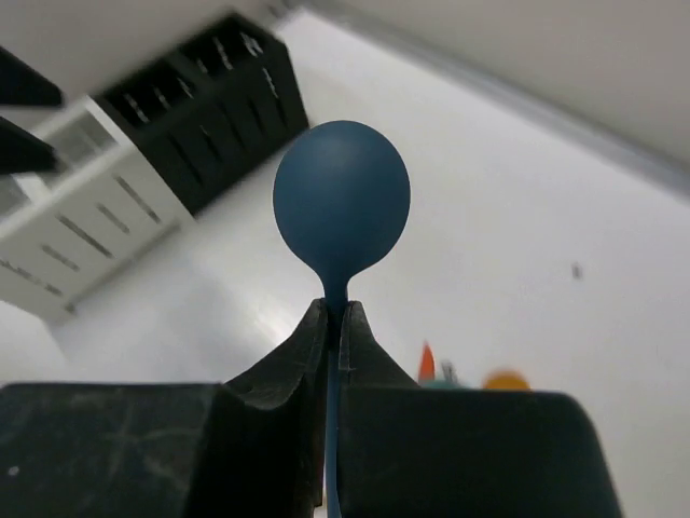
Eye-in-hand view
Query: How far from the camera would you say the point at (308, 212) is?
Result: ~0.121 m
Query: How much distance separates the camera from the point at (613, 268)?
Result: ~0.419 m
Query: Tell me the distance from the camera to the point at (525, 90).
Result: ~0.558 m
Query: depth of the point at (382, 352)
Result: ~0.096 m
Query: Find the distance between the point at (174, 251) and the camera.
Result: ~0.491 m
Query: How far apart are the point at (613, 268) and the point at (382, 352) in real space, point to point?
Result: ~0.410 m
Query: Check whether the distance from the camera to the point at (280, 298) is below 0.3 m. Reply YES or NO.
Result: NO
